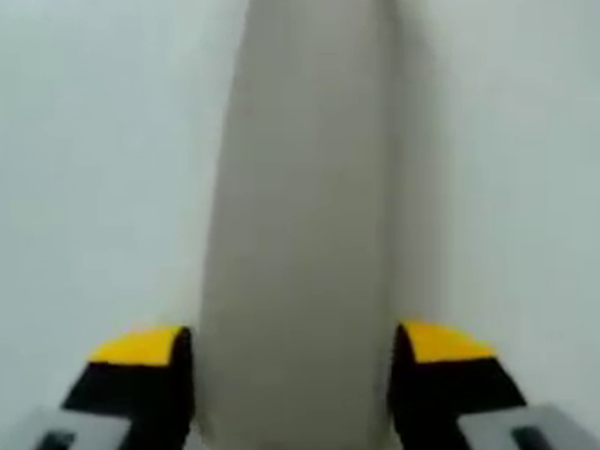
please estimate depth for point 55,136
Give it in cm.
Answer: 14.4 cm
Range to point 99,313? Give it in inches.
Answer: 5.1 in
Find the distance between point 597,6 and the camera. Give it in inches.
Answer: 6.5 in
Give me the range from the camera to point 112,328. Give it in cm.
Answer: 12.8 cm
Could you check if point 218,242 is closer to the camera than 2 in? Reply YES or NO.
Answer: NO
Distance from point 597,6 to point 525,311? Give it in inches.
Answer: 8.3 in
